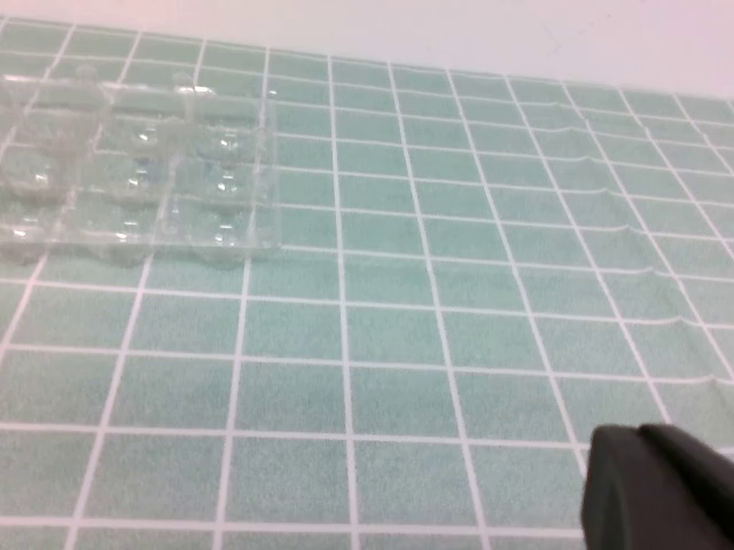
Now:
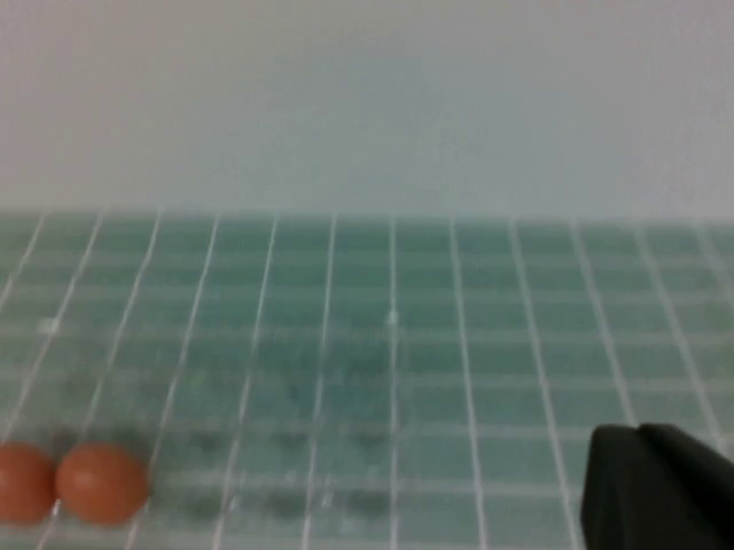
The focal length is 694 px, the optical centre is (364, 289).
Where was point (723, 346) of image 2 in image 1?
[582, 162]
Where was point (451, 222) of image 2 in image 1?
[328, 58]
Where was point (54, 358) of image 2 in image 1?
out of view
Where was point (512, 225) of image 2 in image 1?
[388, 68]
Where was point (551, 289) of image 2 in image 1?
[424, 112]
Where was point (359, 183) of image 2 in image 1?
out of view
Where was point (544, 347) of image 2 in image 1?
[415, 149]
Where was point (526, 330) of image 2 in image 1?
[399, 136]
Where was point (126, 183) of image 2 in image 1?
out of view
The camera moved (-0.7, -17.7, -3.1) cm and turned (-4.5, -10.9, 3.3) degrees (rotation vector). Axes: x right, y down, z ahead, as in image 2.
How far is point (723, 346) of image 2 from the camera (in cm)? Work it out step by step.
Same point in image 1: (582, 162)
Lens distortion: small
Corrected for the turn = (582, 162) rotated by (4.5, 10.9, -3.3) degrees = (734, 74)
Disparity in y = 74 - 346 = -272 px
Pixels from centre = 74 - 289 = -215 px
Depth = (focal length × move down - pixels from centre × move ahead) / disparity = (694 × (-17.7) - (-215) × (-3.1)) / (-272) = (-12283.8 - 666.5) / (-272) = -12950.3 / (-272) = 47.6 cm
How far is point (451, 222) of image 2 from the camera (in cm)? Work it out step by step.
Same point in image 1: (328, 58)
Lens distortion: small
Corrected for the turn = (328, 58) rotated by (4.5, 10.9, -3.3) degrees = (446, -7)
Disparity in y = -7 - 222 = -229 px
Pixels from centre = -7 - 289 = -296 px
Depth = (focal length × move down - pixels from centre × move ahead) / disparity = (694 × (-17.7) - (-296) × (-3.1)) / (-229) = (-12283.8 - 917.6) / (-229) = -13201.4 / (-229) = 57.6 cm
